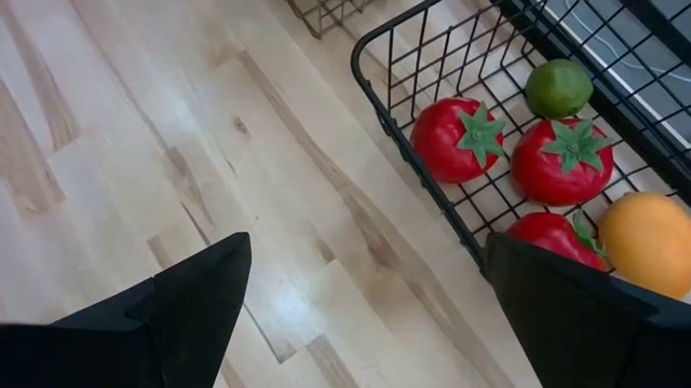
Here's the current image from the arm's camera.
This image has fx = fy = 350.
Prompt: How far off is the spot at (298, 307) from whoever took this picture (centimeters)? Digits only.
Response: 29.4

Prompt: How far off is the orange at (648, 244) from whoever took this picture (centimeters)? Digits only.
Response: 24.4

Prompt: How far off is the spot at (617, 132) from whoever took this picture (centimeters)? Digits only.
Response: 31.4

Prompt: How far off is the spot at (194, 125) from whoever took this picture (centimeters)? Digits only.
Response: 33.5

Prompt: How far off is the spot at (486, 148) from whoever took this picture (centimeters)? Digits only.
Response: 25.5

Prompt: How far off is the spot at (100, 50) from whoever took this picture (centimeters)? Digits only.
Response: 35.8

